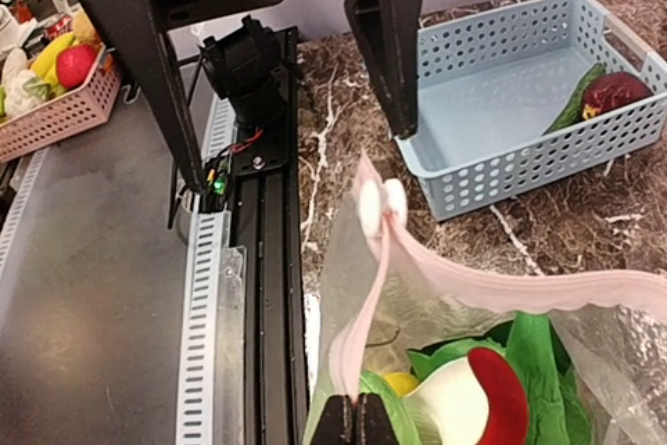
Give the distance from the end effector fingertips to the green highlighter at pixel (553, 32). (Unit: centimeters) Not in view.
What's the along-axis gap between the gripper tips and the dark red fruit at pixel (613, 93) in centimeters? Approx. 34.8 centimeters.
